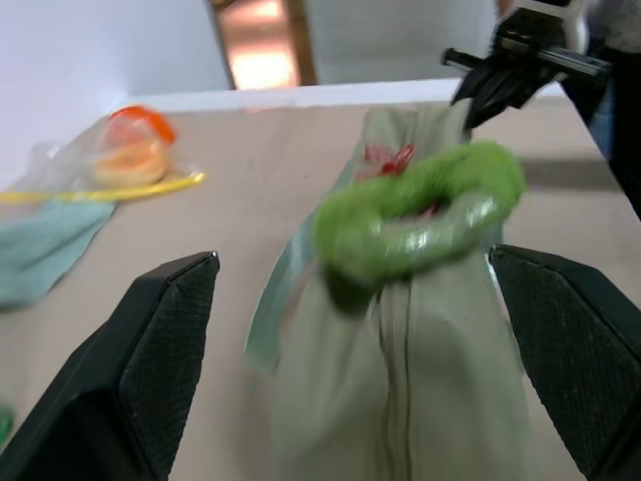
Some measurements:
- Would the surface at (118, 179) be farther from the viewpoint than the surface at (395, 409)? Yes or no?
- yes
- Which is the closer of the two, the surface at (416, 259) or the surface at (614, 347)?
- Going with the surface at (614, 347).
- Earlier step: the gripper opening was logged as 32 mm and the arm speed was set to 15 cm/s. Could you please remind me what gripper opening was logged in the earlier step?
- The gripper opening was logged as 32 mm.
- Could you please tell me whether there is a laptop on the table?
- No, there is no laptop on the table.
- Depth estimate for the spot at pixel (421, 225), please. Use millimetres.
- I'd estimate 140 mm.
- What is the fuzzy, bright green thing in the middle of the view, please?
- A fuzzy green loop-shaped object
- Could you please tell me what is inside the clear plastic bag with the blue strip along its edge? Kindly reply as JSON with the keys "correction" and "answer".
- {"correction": "The strip along the bag's edge is yellow, not blue.", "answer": "An orange object"}
